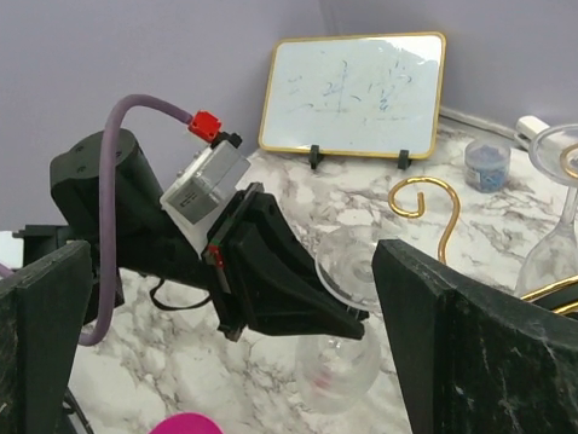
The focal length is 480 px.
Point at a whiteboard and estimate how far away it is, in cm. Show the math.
Pixel: (351, 96)
Edges: (268, 86), (439, 96)
Apparent size = sqrt((439 - 268)^2 + (96 - 86)^2) = 171 px
Real size: about 29.6 cm
Depth = focal length * real size / apparent size = 480 * 29.6 / 171 = 83.1 cm
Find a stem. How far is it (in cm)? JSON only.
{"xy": [573, 194], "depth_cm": 35.3}
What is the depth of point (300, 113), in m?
0.833
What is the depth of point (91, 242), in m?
0.340
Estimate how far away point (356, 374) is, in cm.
54.0
